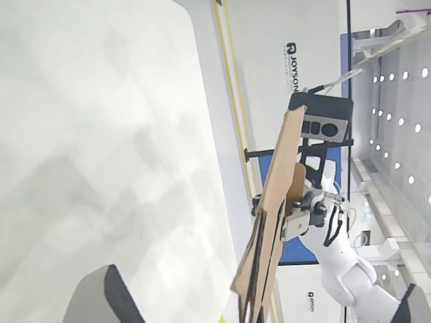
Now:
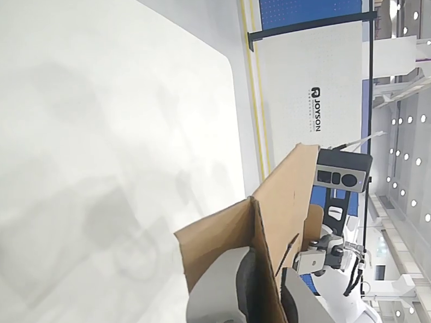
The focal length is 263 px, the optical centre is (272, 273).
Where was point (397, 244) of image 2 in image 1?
[382, 209]
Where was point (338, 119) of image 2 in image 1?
[317, 77]
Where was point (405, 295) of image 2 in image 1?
[390, 259]
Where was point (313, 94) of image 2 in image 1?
[289, 50]
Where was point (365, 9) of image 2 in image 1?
out of view
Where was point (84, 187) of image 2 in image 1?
[31, 163]
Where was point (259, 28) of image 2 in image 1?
out of view
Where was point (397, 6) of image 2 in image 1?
out of view
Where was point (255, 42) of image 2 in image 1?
out of view
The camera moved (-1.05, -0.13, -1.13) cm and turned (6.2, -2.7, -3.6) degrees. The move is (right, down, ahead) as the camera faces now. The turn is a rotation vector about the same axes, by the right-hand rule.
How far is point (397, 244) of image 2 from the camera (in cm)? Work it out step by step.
Match in image 1: (382, 209)
Lens distortion: small
With the camera's turn undone = (382, 209) rotated by (-6.2, 2.7, 3.6) degrees = (398, 245)
Disparity in x = 398 - 397 = 1 px, too small to triangulate
Estimated depth ~ 638.4 cm
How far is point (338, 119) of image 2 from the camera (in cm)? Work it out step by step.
Match in image 1: (317, 77)
Lens distortion: too large to triangulate
Estimated depth ~ 257.5 cm
